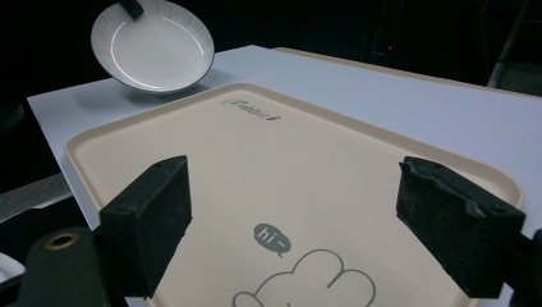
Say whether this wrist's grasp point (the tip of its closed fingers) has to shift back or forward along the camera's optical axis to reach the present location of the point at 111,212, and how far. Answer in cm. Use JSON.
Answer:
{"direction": "back", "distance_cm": 5.0}

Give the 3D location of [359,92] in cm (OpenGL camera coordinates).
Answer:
(14.1, 9.6, -44.0)

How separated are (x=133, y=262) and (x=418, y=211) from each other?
8.4 cm

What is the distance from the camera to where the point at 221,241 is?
0.651 feet

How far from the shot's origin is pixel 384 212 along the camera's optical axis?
0.215 m

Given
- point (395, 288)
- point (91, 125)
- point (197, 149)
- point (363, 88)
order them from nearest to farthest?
point (395, 288) → point (197, 149) → point (91, 125) → point (363, 88)

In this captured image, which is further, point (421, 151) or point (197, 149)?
point (197, 149)

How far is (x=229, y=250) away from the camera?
0.629 feet

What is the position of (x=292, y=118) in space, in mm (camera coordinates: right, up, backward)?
(28, 45, -359)

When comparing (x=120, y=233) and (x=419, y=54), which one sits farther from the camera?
(x=419, y=54)

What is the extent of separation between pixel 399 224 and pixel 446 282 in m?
0.047

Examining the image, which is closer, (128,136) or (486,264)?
(486,264)

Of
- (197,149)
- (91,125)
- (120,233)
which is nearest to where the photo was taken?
(120,233)

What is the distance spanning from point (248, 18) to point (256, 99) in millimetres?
706

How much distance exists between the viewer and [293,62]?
24.20 inches

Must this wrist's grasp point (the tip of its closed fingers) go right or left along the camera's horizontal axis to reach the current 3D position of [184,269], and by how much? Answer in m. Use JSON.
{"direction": "left", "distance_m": 0.065}

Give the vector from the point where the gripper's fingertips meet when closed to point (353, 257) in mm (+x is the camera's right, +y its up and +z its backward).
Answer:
(46, -62, -70)

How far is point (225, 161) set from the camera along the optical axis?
0.285 m

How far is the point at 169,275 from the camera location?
0.579 ft

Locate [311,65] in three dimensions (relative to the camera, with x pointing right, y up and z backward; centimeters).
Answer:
(8.5, 18.3, -58.2)

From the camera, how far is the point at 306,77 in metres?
0.516

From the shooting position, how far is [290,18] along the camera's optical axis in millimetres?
1144

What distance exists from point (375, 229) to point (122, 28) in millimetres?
469

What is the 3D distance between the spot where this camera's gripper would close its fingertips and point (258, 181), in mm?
145

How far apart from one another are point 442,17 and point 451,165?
1.285m

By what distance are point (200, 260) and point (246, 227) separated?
1.60 inches

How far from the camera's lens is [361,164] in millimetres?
269
